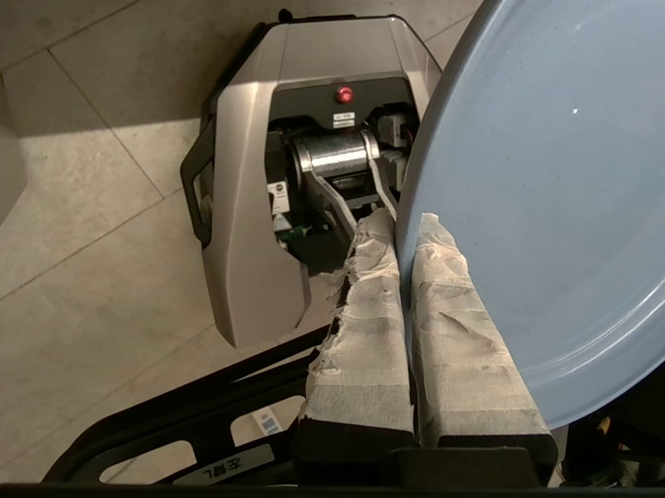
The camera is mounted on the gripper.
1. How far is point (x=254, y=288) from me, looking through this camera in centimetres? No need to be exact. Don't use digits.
eighty-six centimetres
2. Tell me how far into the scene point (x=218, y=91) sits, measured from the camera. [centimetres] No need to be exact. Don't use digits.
seventy-three centimetres
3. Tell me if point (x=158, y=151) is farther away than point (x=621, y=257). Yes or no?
yes
